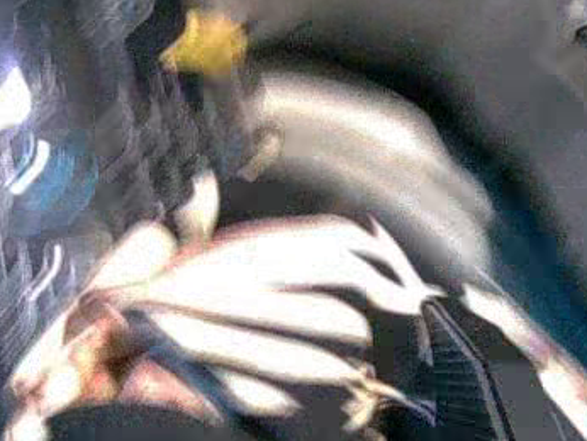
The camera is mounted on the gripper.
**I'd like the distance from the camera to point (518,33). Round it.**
17 inches.

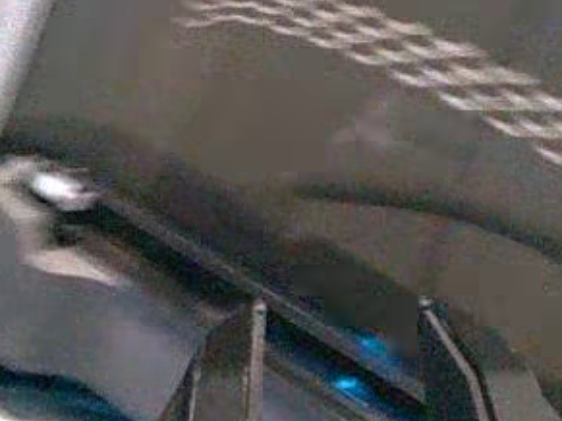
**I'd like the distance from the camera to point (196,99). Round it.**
15 inches.

